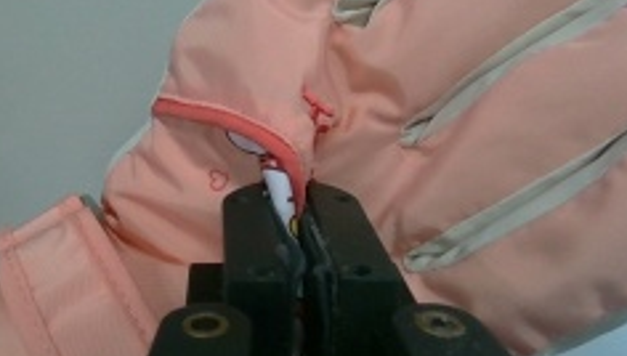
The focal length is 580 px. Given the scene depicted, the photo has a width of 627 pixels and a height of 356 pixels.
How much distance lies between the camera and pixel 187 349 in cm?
6.4

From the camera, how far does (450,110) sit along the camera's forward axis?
0.401 ft

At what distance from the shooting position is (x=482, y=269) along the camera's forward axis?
0.347 feet

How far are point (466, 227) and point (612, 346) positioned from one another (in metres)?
0.15

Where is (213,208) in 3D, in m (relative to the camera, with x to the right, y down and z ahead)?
(-0.020, 0.006, 0.114)

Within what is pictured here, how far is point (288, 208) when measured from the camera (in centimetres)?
10.5

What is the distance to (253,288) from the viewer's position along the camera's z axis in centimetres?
7.6

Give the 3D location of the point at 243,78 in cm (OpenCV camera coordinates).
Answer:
(-1.5, -2.0, 11.7)

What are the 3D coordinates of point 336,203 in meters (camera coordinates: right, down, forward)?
(0.003, 0.004, 0.100)

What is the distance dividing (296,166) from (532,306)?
0.154 ft

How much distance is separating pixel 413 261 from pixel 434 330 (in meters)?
0.04

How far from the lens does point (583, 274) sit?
0.10m

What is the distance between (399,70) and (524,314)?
0.169 ft

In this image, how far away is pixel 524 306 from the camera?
102 millimetres

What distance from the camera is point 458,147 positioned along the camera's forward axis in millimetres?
114

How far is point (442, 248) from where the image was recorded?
0.11 meters
